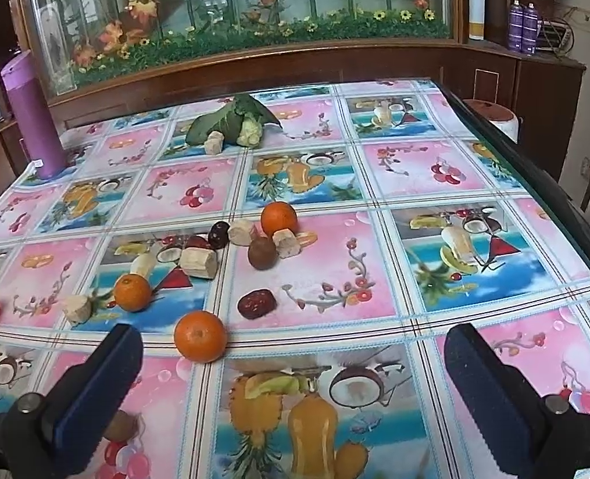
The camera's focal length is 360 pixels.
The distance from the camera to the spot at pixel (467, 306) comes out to 24.3 centimeters.
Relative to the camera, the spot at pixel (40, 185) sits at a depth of 48.9 centimeters.
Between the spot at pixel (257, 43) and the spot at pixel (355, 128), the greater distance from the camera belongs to the spot at pixel (257, 43).
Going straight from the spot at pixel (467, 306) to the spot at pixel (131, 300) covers 25.7 centimeters.
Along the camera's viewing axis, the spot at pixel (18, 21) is 94.8 centimeters out.
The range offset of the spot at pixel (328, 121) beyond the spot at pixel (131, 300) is 26.5 centimeters.
